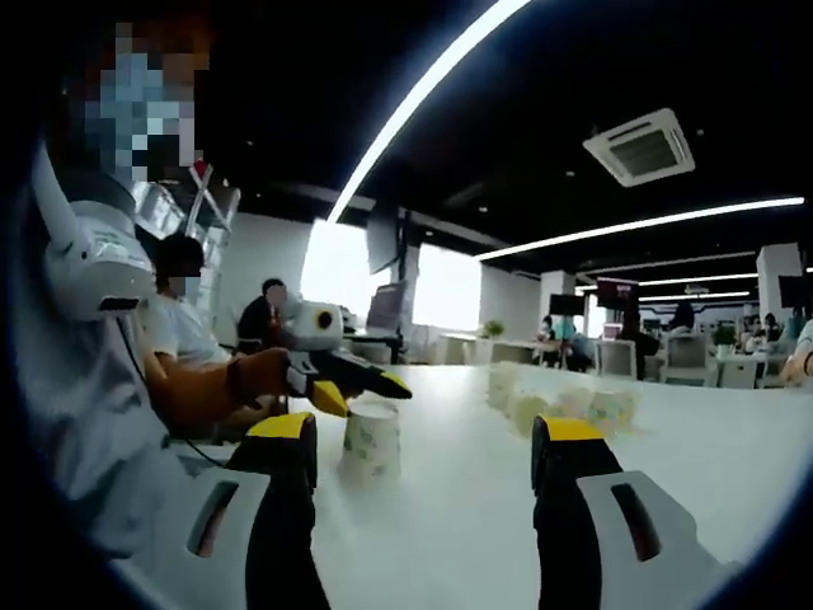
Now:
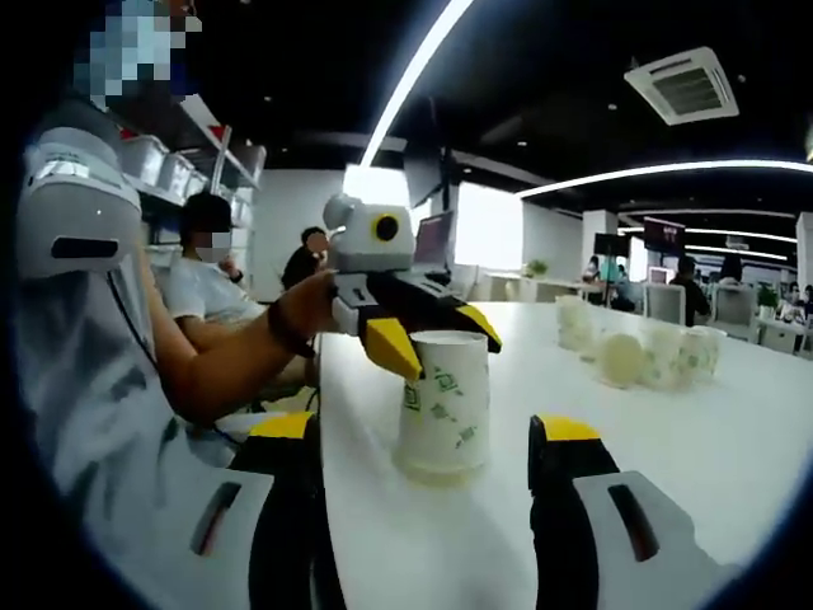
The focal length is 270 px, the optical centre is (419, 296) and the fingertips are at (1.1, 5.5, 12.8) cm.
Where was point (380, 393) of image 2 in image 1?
[328, 434]
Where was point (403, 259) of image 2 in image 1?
[335, 342]
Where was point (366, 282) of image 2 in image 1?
[309, 358]
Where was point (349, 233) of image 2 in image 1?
[298, 321]
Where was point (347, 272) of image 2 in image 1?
[296, 350]
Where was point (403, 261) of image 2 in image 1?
[335, 343]
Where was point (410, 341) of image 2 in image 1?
[344, 403]
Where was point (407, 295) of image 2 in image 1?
[340, 366]
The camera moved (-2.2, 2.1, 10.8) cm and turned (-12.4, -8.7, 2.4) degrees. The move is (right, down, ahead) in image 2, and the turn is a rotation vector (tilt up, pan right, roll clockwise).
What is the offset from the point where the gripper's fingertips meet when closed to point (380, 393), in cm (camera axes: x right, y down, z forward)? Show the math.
In image 1: (328, 434)
Lens distortion: too large to triangulate
Estimated depth ≈ 28.6 cm
Right of the camera ≈ -4.4 cm
Down from the camera ≈ 10.9 cm
From the fingertips = (right, down, depth) - fingertips = (-4.4, 10.9, 28.6) - (1.1, 5.5, 12.8) = (-5.5, 5.4, 15.8) cm
Is that point where the fingertips would close? no
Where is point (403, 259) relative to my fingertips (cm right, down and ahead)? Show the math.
In image 1: (335, 342)
Lens distortion: too large to triangulate
Estimated depth ≈ 25.3 cm
Right of the camera = (x - centre x) · depth / focal length = (403 - 419) · 25.3 / 270 = -1.5 cm
Down from the camera = (y - centre y) · depth / focal length = (259 - 296) · 25.3 / 270 = -3.5 cm
From the fingertips = (right, down, depth) - fingertips = (-1.5, -3.5, 25.3) - (1.1, 5.5, 12.8) = (-2.6, -9.0, 12.5) cm
Is that point where the fingertips would close? no
